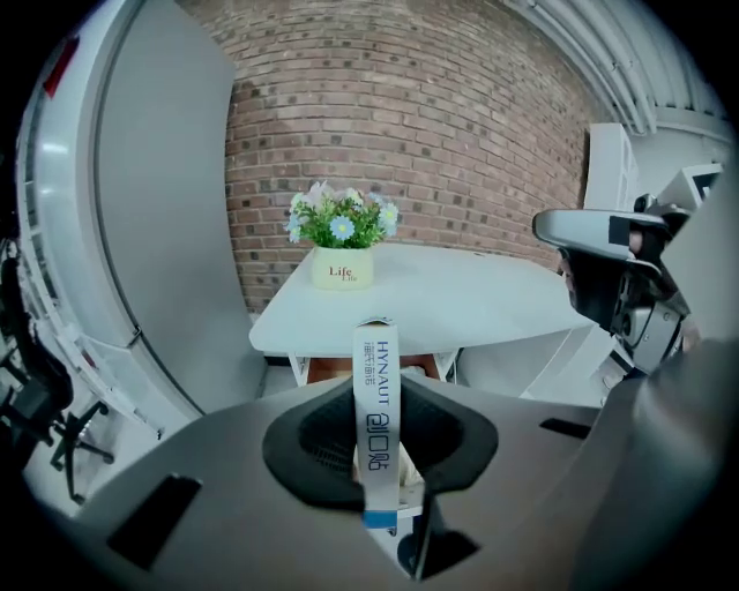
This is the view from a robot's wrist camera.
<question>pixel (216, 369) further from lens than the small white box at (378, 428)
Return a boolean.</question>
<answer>True</answer>
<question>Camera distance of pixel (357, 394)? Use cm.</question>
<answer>8.2</answer>
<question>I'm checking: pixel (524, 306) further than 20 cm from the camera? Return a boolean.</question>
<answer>True</answer>
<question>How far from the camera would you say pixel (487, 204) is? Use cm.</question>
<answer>70.4</answer>
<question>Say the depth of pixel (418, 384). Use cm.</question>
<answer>8.1</answer>
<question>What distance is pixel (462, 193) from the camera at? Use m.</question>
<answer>0.670</answer>
